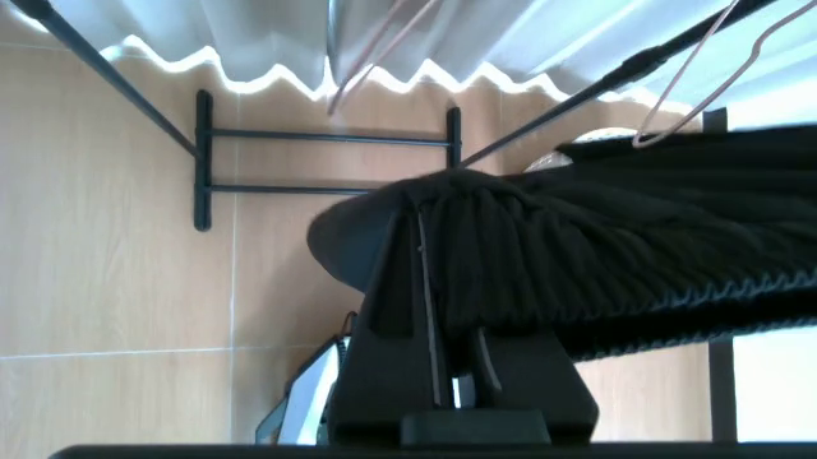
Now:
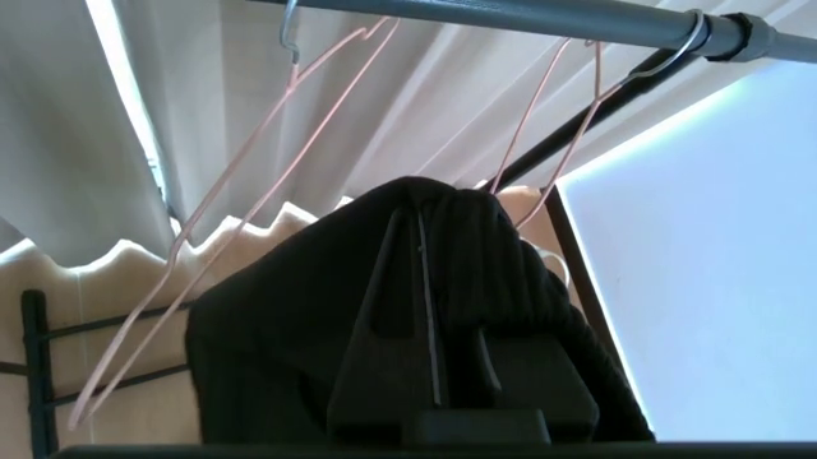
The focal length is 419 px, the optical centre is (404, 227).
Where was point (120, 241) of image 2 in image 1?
[276, 65]
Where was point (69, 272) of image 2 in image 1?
[233, 83]
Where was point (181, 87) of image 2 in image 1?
out of view
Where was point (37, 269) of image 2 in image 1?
[210, 75]
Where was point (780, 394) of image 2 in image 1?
out of view
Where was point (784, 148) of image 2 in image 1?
out of view
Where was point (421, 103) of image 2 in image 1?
out of view
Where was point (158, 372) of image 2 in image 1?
[290, 189]
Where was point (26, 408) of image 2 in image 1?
[192, 187]
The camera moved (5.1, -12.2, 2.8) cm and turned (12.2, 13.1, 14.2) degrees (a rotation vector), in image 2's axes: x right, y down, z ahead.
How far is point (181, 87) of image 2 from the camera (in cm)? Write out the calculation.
Match in image 1: out of view, so can't triangulate
Depth ≈ 60.0 cm
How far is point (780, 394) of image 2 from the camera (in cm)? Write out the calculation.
Match in image 1: out of view, so can't triangulate
Depth ≈ 116.6 cm
